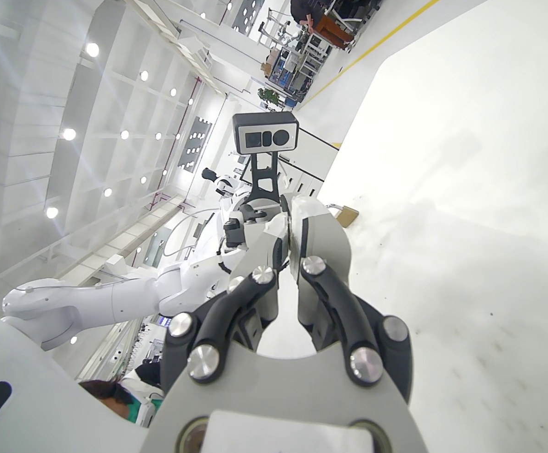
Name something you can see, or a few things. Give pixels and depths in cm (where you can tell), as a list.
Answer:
- white table [442, 165]: 27.0 cm
- silver shackle [333, 206]

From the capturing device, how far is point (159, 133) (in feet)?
18.100

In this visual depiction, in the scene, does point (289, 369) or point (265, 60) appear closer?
point (289, 369)

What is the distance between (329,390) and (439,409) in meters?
0.210

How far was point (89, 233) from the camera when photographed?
4628 millimetres

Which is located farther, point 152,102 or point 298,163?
point 152,102

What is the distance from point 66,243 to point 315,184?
4.846 meters

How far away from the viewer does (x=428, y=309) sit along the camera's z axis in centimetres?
22.6

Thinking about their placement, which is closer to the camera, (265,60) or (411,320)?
(411,320)

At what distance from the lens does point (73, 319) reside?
45.9cm

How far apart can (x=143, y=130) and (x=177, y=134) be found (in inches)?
50.15

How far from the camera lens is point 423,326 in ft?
0.735

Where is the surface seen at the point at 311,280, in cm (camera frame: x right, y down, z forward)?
(1.5, 2.1, 8.7)

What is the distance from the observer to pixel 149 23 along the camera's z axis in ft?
11.829

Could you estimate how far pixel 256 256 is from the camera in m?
0.114

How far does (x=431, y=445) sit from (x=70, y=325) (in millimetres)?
634

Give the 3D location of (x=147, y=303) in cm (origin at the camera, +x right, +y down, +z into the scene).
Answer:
(-28.9, 17.7, 51.3)

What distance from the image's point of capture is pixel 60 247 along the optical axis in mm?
4024
